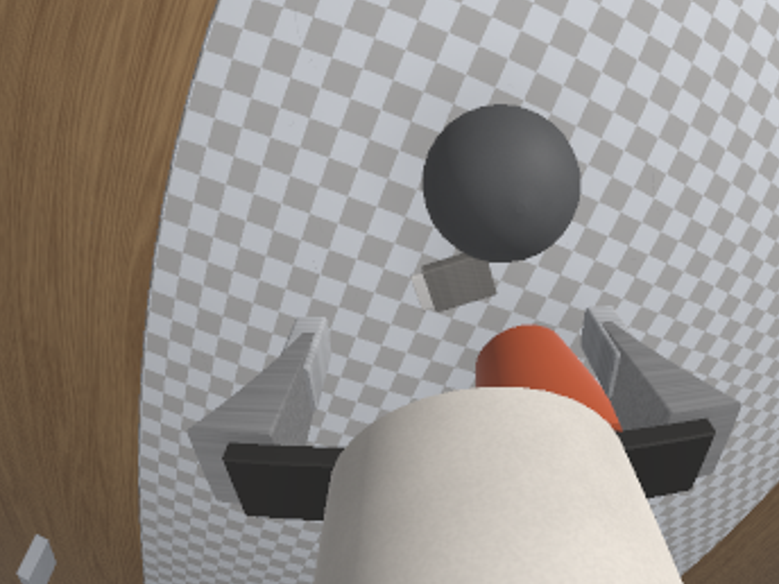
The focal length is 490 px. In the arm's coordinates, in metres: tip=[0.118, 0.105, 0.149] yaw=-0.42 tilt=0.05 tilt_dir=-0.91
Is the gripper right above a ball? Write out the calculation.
Ball: at (501, 184)
Spot straight below the gripper: (434, 229)
Offset right in the picture ≈ 0.019 m
Offset up in the picture ≈ 0.040 m
Picture right, in the arm's axes = (cos(yaw), sin(yaw)) = (cos(-0.42), sin(-0.42)) = (0.913, -0.408)
Picture up, in the arm's axes = (-sin(yaw), cos(yaw)) = (0.408, 0.913)
Move = offset right × picture right + offset up × picture up = 0.019 × (0.913, -0.408) + 0.040 × (0.408, 0.913) = (0.034, 0.029) m
New position = tip + move = (0.118, 0.105) + (0.034, 0.029) = (0.152, 0.134) m
Length of the move = √(0.034² + 0.029²) = 0.045 m
Lined up (within 0.02 m)? 0.045 ≥ 0.02, so no
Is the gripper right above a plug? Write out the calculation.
Plug: at (454, 281)
Spot straight below the gripper: (434, 229)
Offset right in the picture ≈ 0.009 m
Offset up in the picture ≈ -0.025 m
Picture right, in the arm's axes = (cos(yaw), sin(yaw)) = (cos(-0.42), sin(-0.42)) = (0.913, -0.408)
Picture up, in the arm's axes = (-sin(yaw), cos(yaw)) = (0.408, 0.913)
Move = offset right × picture right + offset up × picture up = 0.009 × (0.913, -0.408) + (-0.025) × (0.408, 0.913) = (-0.002, -0.026) m
New position = tip + move = (0.118, 0.105) + (-0.002, -0.026) = (0.116, 0.079) m
Length of the move = √((-0.002)² + (-0.026)²) = 0.026 m
Lined up (within 0.02 m)? 0.026 ≥ 0.02, so no
